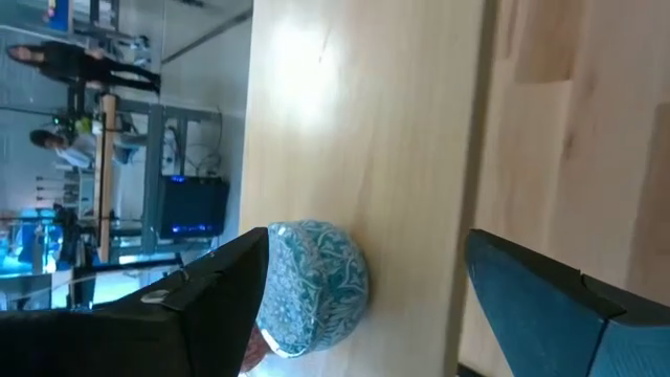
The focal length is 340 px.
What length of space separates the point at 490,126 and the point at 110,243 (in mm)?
3130

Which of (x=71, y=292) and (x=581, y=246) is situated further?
(x=71, y=292)

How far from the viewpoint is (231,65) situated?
9.239 feet

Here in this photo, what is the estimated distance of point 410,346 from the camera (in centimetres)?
13.8

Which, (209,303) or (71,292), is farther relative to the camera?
(71,292)

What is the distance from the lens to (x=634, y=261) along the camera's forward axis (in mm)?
197

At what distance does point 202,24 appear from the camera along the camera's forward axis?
11.088 feet

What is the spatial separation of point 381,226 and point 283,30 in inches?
6.18

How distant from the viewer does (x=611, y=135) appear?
0.682 ft

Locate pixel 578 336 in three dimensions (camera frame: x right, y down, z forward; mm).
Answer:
(46, 28, 64)

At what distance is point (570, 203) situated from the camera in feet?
0.734

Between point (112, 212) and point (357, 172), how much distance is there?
10.430ft

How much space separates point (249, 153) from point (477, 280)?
0.204 metres

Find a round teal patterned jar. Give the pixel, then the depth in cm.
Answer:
[312, 285], 13.4 cm

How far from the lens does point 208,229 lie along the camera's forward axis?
272.3cm

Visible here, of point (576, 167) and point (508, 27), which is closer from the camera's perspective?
point (576, 167)

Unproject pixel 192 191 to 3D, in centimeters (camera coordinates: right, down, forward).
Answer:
(-110.9, -0.3, 257.8)

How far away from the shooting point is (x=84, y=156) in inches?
111.91
